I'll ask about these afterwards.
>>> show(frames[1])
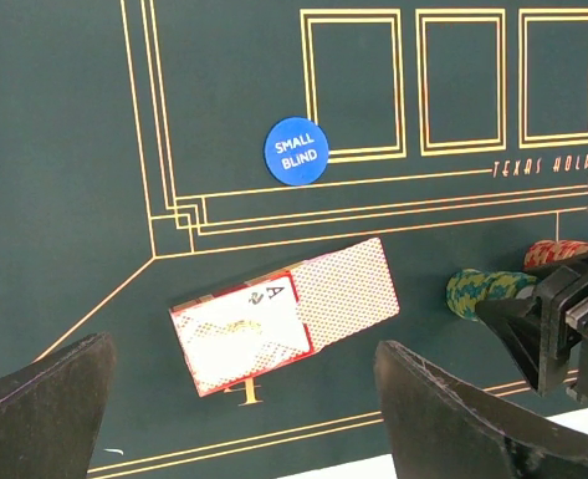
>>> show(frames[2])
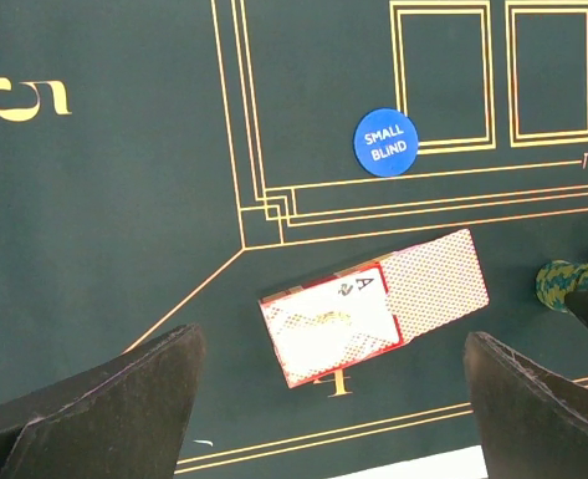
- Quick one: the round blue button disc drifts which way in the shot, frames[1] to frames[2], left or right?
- Right
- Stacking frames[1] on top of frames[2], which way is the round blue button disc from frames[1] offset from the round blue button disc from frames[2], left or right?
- Left
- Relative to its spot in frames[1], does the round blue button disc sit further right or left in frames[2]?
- Right
